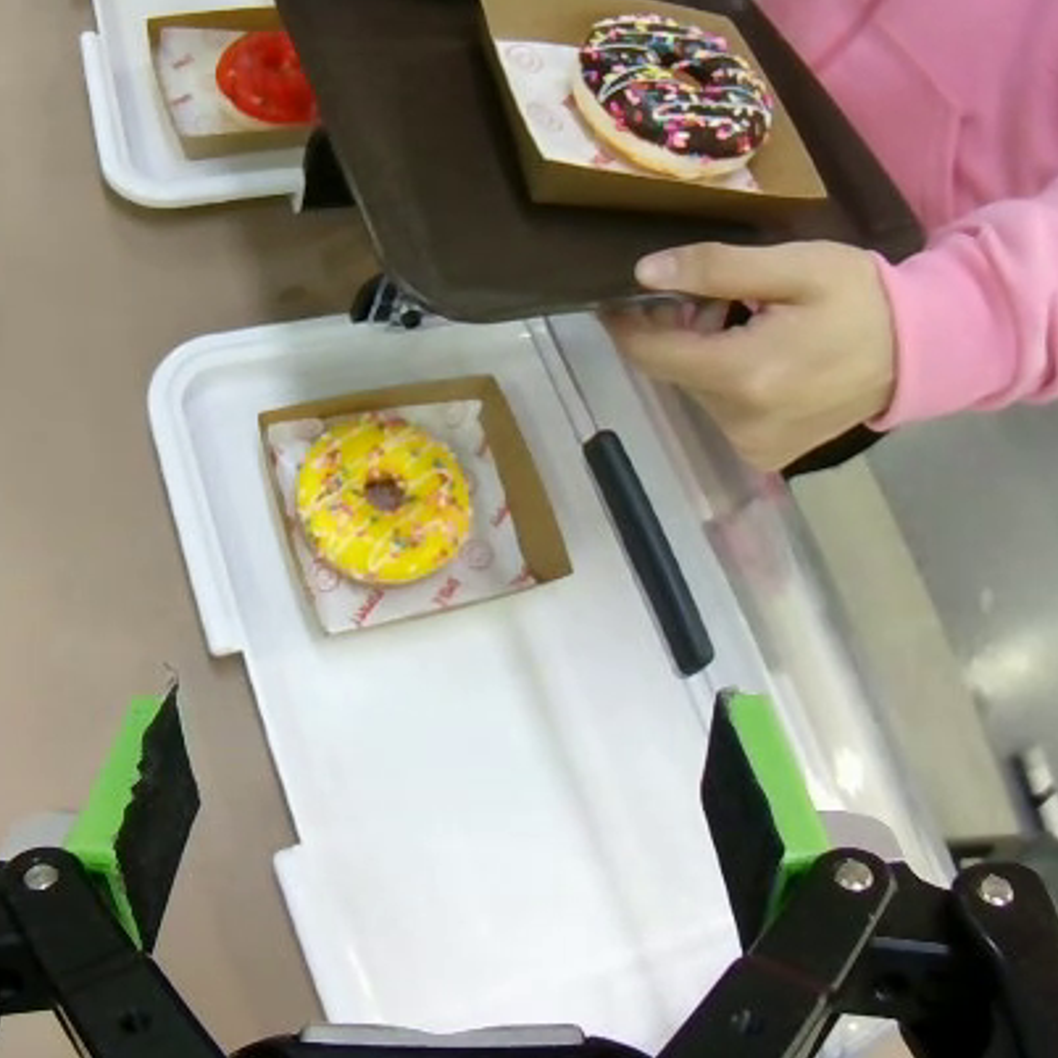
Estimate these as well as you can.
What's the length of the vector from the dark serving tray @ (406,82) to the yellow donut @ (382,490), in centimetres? Looks like 20.9 centimetres.
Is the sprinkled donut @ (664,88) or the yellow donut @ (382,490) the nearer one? The sprinkled donut is closer.
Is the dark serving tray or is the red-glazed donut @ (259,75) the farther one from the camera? The farther one is the red-glazed donut.
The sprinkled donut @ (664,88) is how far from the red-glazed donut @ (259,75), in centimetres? It's about 34.5 centimetres.
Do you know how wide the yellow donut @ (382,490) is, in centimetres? Around 9.2 centimetres across.
